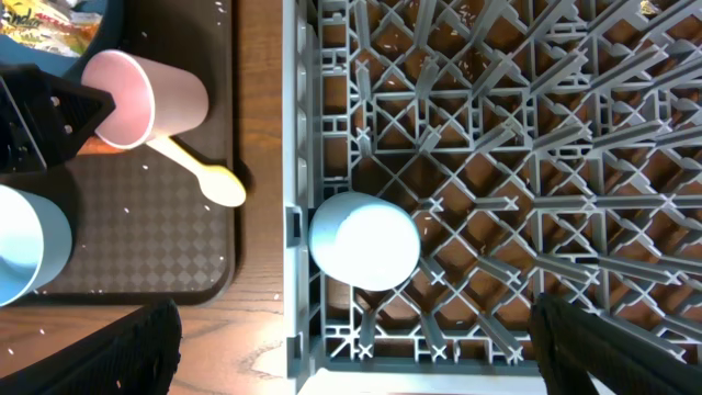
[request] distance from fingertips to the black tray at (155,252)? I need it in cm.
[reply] Roughly 34.5 cm
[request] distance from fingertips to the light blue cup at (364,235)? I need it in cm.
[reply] Roughly 13.2 cm
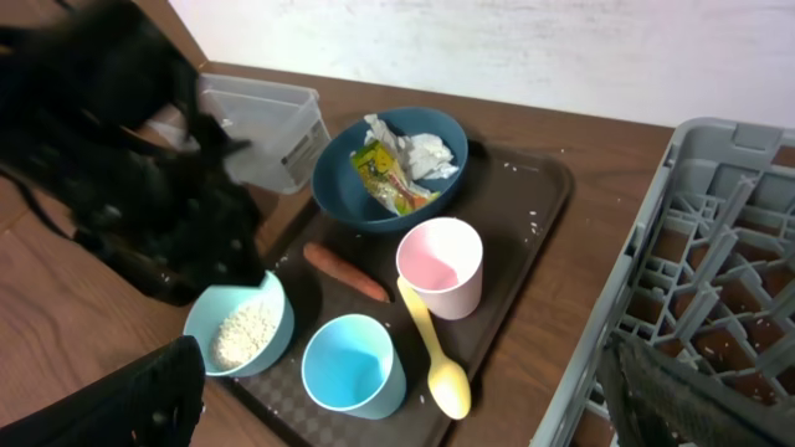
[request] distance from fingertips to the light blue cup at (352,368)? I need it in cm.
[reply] Roughly 29.2 cm
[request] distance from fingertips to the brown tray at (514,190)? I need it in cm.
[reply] Roughly 41.8 cm
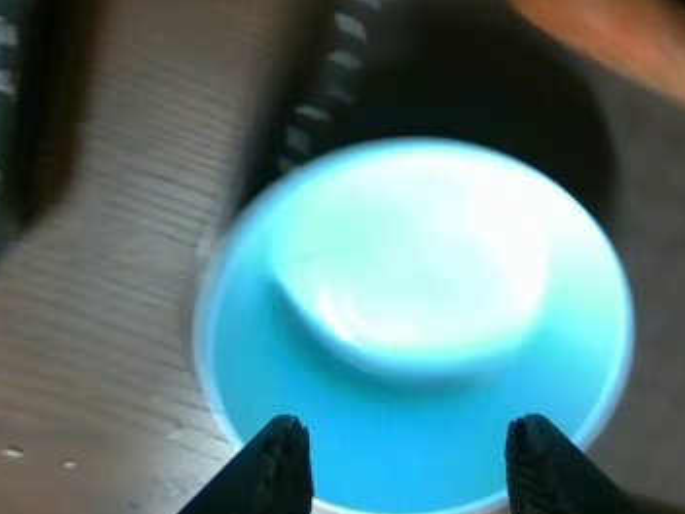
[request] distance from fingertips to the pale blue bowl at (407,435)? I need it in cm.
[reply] Roughly 12.6 cm
